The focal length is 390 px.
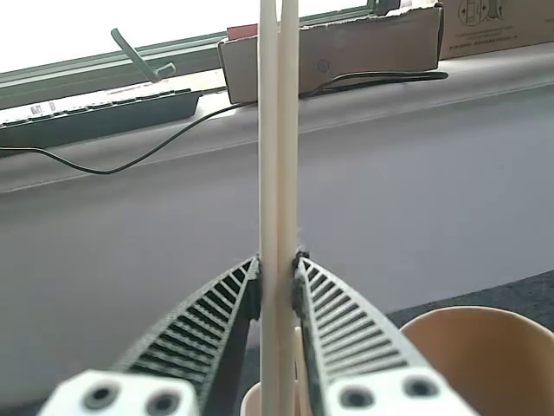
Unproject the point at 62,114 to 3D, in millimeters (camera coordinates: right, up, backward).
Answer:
(-171, 74, -314)

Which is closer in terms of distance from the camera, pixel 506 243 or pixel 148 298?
pixel 148 298

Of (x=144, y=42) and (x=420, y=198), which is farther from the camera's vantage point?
(x=144, y=42)

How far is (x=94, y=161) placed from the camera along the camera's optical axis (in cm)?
32.1

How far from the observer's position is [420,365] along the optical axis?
82 mm

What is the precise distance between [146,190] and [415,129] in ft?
0.867

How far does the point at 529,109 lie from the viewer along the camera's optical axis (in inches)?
15.46

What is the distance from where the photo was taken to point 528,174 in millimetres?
425

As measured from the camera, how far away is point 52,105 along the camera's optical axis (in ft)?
2.098

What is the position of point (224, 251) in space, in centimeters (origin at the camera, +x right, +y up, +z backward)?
(-5.4, -4.6, -40.7)

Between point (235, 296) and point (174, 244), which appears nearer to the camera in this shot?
point (235, 296)

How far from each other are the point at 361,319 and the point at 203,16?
65.3 cm

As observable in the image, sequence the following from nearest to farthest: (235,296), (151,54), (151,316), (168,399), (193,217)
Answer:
(168,399) → (235,296) → (193,217) → (151,316) → (151,54)

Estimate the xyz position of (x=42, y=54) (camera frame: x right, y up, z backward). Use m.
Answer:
(-0.375, 0.245, -0.628)

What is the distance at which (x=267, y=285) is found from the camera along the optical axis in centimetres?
13.5

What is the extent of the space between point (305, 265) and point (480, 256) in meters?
0.405

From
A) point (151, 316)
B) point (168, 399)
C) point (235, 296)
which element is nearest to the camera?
point (168, 399)

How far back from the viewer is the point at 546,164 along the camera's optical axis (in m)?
0.423

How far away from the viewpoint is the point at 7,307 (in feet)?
1.294

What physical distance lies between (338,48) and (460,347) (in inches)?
9.31

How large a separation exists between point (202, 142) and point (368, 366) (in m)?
0.277

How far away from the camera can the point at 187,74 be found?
2.113 ft

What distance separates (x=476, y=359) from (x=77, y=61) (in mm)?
687
